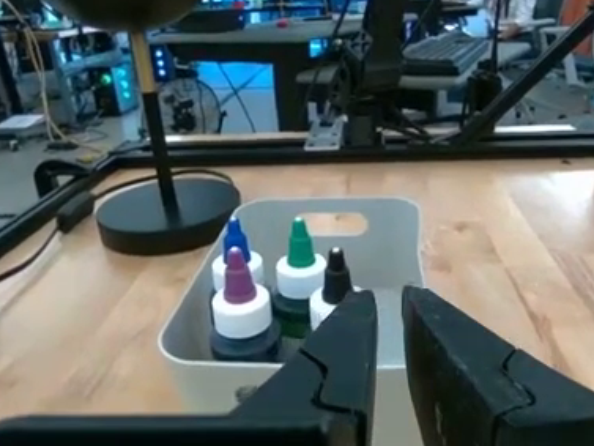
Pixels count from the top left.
Please tell me the depth of pixel (x=435, y=325) as seen from the camera. Use inches. Digits only.
3.2
What's the distance to pixel (x=213, y=92) from the camera position, in inches? Digits only.
127.1
From this vantage point, how far off is pixel (x=333, y=349), in inches? Digits only.
2.9
Along the viewing direction, how far away is pixel (x=87, y=125), in inches? Digits only.
158.8
Distance of pixel (x=514, y=315) from the lens, in inches? Digits only.
14.9
At what distance from the camera does pixel (x=325, y=24) appear, in inches? Digits only.
51.1
